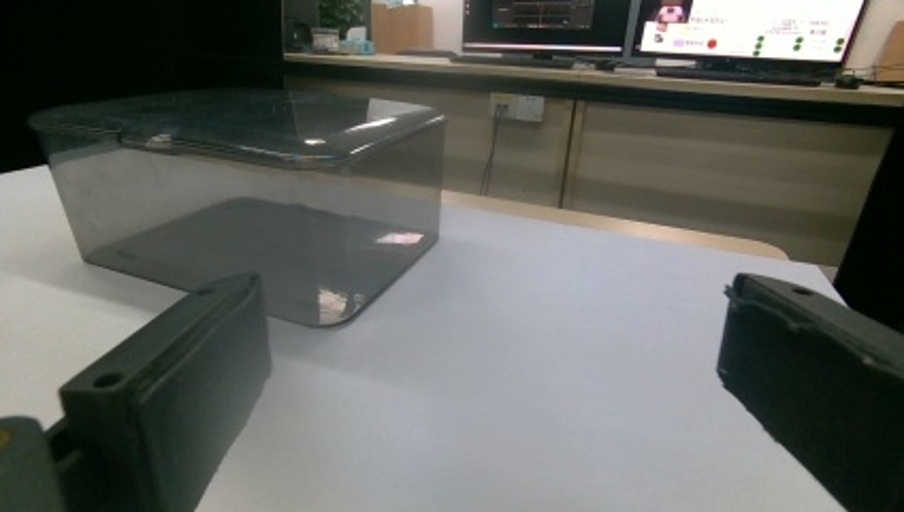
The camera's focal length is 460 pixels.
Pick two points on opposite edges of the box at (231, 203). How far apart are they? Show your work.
Actual span: about 25.4 cm
Edges: (60, 194), (437, 216)
Span in pixels = sqrt((437 - 60)^2 + (216 - 194)^2) = 378 px
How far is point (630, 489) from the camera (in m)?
0.179
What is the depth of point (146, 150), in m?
0.257
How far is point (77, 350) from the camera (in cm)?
24.3
